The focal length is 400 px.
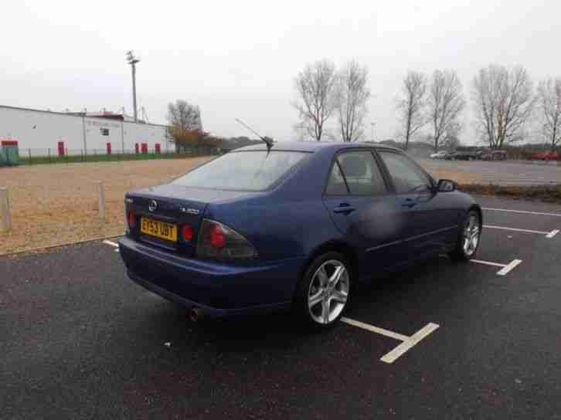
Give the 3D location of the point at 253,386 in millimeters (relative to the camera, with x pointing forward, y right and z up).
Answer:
(2561, -175, -1123)

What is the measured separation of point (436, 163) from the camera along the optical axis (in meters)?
46.4

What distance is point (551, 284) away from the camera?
14.6 feet

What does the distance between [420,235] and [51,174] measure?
81.1ft

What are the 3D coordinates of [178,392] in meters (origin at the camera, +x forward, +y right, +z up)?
(2.49, -0.63, -1.13)

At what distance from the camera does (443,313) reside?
366 centimetres

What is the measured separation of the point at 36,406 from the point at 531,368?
125 inches

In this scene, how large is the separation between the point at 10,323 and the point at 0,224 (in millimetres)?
5302

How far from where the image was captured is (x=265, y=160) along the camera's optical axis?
355cm

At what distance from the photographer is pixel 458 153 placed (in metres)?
61.0

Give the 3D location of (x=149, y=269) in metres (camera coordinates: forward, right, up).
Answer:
(3.12, -1.02, -0.46)

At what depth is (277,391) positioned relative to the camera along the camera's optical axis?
2.50 m

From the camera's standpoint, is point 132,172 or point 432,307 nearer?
point 432,307

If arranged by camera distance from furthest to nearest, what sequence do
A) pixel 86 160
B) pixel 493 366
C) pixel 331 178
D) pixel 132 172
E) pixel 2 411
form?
pixel 86 160 → pixel 132 172 → pixel 331 178 → pixel 493 366 → pixel 2 411

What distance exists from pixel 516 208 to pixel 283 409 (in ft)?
31.8

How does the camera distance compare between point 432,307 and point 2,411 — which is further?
point 432,307

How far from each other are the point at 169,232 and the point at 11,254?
395 centimetres

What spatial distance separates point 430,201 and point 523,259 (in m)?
2.14

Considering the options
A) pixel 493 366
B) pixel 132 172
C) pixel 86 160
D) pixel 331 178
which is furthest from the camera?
pixel 86 160

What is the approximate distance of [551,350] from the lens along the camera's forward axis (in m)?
3.00

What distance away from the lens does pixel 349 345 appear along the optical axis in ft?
10.1

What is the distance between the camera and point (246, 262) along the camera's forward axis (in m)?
2.72

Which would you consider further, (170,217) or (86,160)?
(86,160)
